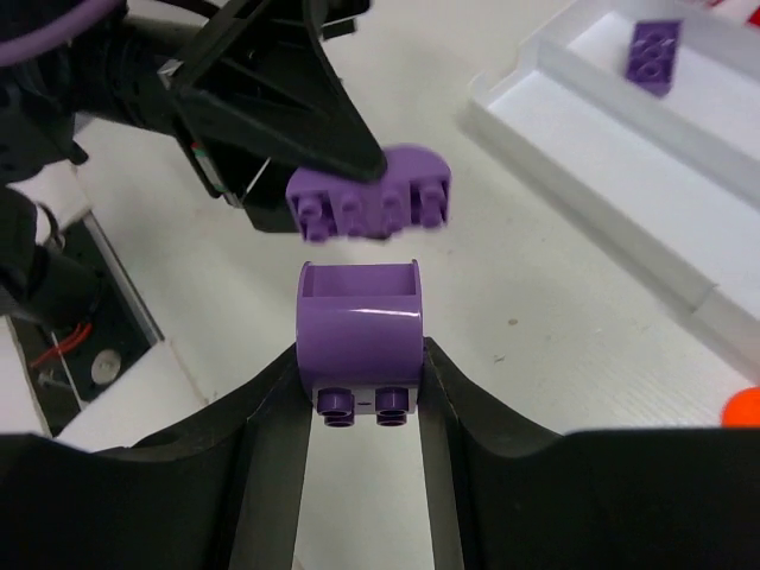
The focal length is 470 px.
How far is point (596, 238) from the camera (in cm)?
31.8
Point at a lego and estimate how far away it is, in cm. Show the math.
Position in the image: (330, 207)
Edges: (291, 210), (450, 181)
Size in the image = √((450 - 291)² + (210 - 181)²) = 162 px
True size ≈ 6.3 cm
Distance from the camera = focal length · true size / size in the image = 470 · 6.3 / 162 = 18.3 cm
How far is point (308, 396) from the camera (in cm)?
12.8
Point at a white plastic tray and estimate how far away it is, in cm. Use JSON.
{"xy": [658, 172], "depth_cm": 32.0}
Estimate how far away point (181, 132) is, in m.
0.21
